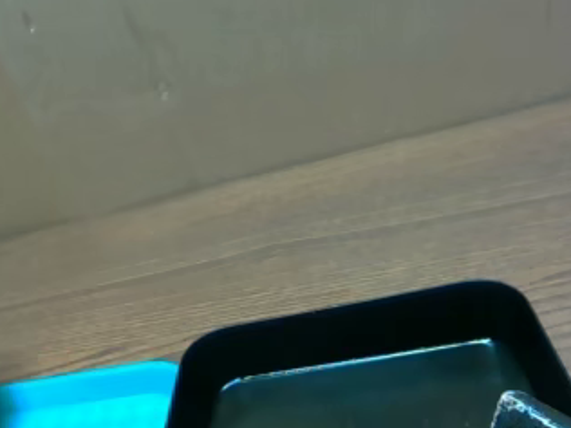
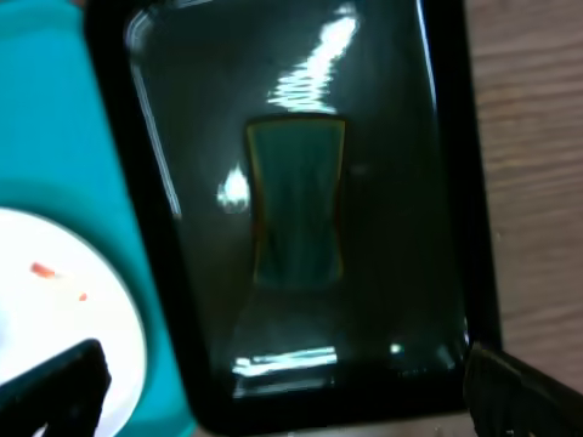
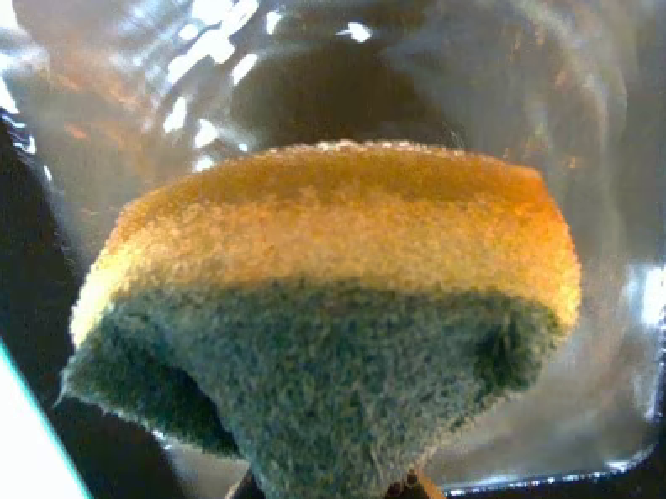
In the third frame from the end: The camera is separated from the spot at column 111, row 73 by 22.8 inches.
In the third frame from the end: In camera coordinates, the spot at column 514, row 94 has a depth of 23.1 inches.
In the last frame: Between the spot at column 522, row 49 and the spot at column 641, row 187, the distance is 2.1 inches.
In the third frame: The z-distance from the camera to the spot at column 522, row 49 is 5.5 inches.
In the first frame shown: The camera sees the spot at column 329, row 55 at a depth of 22.4 inches.
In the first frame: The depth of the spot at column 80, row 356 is 17.1 inches.
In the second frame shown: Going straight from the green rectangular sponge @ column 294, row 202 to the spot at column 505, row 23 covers 6.1 inches.
